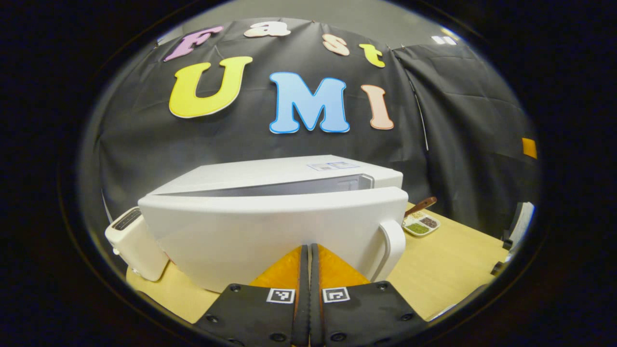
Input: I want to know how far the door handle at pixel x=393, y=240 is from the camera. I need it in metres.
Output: 0.127 m.
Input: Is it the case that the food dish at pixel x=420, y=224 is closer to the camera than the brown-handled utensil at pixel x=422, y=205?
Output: No.
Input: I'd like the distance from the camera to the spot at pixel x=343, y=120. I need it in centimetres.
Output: 63.2 cm.
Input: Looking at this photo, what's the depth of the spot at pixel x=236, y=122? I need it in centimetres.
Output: 48.0 cm.
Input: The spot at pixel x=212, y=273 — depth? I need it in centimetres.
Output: 13.5 cm.
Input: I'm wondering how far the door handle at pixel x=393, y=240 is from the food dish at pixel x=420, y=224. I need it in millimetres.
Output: 476 mm.
